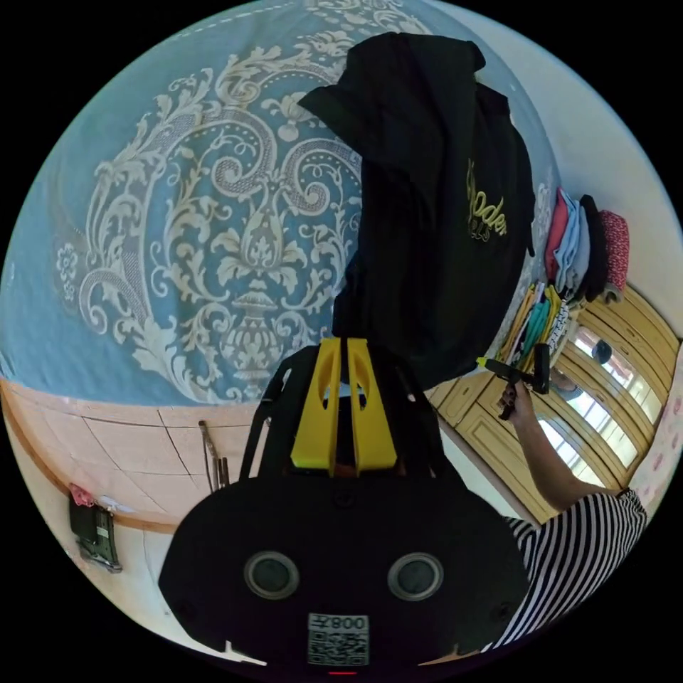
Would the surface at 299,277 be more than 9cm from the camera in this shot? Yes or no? yes
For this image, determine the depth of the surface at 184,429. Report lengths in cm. 74.1cm
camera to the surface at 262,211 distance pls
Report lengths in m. 0.131m
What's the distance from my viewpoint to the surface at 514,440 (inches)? 47.8in
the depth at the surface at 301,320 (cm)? 19.9cm
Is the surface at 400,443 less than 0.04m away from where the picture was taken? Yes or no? no
